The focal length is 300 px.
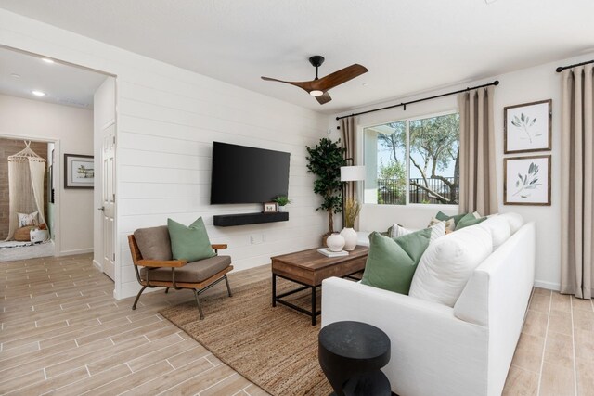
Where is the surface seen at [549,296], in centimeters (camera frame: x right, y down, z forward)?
(287, 112, 336)

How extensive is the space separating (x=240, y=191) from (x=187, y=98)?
55.8 inches

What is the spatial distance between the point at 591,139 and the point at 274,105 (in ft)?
13.3

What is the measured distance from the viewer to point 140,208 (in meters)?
3.44

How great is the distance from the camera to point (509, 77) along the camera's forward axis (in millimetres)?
3848

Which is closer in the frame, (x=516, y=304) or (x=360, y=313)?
(x=360, y=313)

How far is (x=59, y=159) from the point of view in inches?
208

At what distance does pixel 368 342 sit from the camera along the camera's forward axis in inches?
55.1

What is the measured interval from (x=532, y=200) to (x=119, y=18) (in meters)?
4.91

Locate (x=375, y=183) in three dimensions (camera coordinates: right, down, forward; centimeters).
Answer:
(142, -27, 539)

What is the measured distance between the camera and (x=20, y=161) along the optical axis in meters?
6.70

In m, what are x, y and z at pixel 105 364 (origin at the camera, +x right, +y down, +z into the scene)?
(-1.34, 1.16, 2.07)

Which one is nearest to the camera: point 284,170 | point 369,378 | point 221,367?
point 369,378

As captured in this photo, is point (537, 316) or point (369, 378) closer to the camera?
point (369, 378)

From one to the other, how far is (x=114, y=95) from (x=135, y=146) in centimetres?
80

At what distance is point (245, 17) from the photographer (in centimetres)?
266

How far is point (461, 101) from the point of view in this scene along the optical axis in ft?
13.6

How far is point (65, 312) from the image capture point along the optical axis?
9.64ft

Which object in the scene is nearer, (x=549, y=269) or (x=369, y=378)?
(x=369, y=378)

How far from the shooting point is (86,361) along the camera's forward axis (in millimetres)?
2104

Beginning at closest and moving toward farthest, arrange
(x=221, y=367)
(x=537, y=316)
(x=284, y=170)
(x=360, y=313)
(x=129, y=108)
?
(x=360, y=313), (x=221, y=367), (x=537, y=316), (x=129, y=108), (x=284, y=170)

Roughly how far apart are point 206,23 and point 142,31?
0.68m

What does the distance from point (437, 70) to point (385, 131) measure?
4.97 feet
